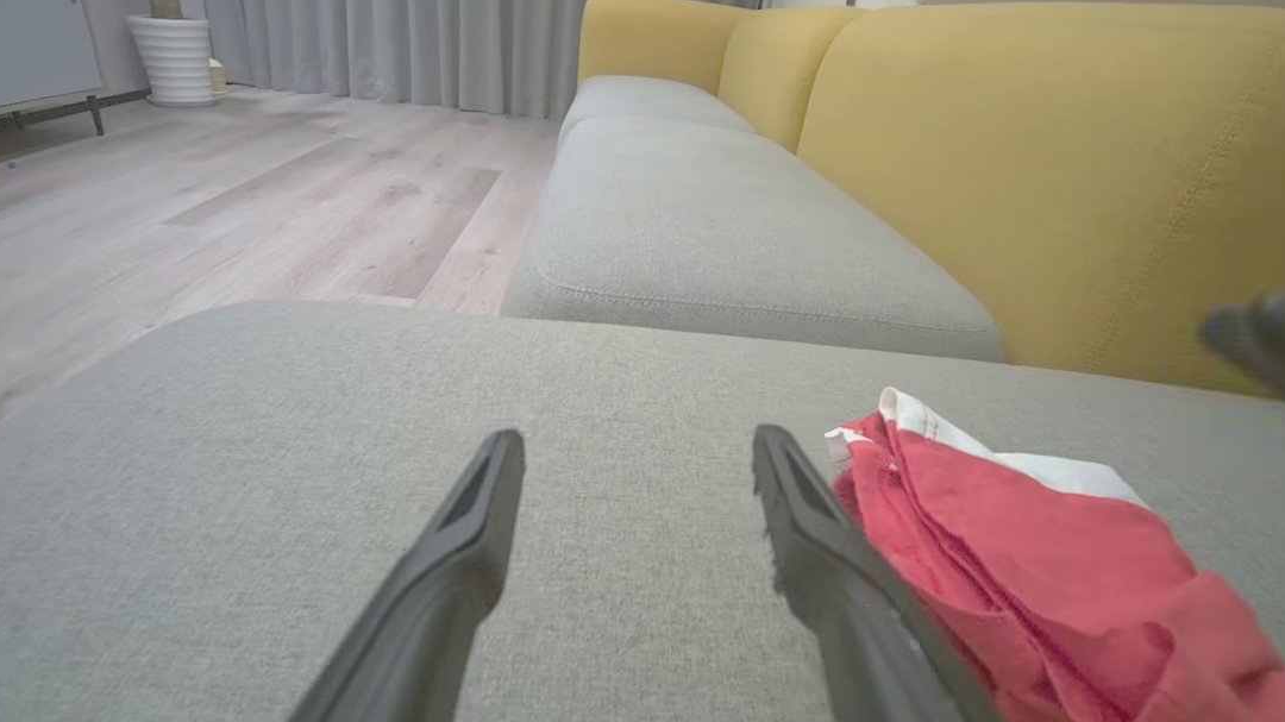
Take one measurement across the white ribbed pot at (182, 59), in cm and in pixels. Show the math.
Physical size ≈ 28.4 cm
Edges: (143, 62), (210, 58)
Size in pixels = √((210 - 143)² + (62 - 58)²) = 67 px
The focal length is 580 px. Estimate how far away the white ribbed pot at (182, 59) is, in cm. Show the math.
Depth = focal length × physical size / size in pixels = 580 × 28.4 / 67 = 245.9 cm
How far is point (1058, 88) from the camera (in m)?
0.661
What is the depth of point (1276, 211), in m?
0.494
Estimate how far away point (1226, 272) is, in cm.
52.9
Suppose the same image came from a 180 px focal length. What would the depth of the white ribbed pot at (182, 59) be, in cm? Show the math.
Depth = focal length × physical size / size in pixels = 180 × 28.4 / 67 = 76.3 cm
